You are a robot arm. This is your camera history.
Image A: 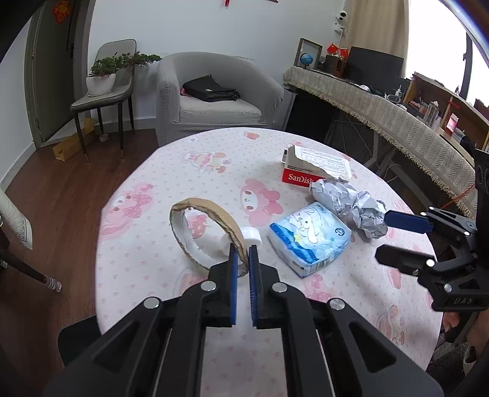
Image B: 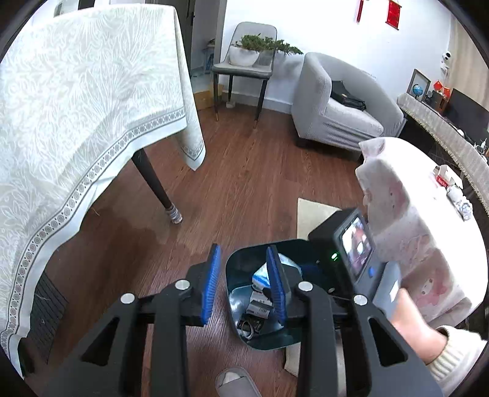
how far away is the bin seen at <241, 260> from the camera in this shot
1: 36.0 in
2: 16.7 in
2
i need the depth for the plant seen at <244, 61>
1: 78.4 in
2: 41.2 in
2
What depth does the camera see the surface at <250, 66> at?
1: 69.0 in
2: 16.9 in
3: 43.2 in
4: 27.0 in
3
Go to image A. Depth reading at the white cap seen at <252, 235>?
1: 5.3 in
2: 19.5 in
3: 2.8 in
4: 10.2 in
1
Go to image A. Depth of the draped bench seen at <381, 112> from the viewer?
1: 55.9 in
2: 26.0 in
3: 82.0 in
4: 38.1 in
2
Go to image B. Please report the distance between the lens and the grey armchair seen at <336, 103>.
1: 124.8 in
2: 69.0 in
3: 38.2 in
3
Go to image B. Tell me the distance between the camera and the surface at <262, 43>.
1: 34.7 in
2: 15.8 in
1
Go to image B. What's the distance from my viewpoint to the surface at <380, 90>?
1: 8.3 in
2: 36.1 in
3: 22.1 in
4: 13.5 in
2
